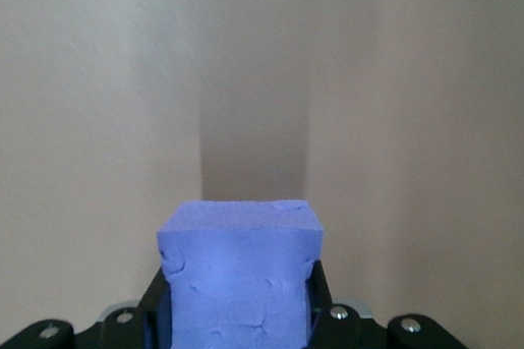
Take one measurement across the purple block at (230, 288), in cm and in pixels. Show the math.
Physical span ≈ 4.7 cm
Edges: (171, 288), (305, 288)
Apparent span = 305 - 171 = 134 px
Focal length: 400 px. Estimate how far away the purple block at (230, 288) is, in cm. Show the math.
Depth = focal length · physical span / apparent span = 400 · 4.7 / 134 = 14.0 cm
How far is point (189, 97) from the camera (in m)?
0.233
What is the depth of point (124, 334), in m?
0.106
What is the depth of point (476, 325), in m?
0.270
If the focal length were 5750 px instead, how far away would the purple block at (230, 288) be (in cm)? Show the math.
Depth = focal length · physical span / apparent span = 5750 · 4.7 / 134 = 201.7 cm
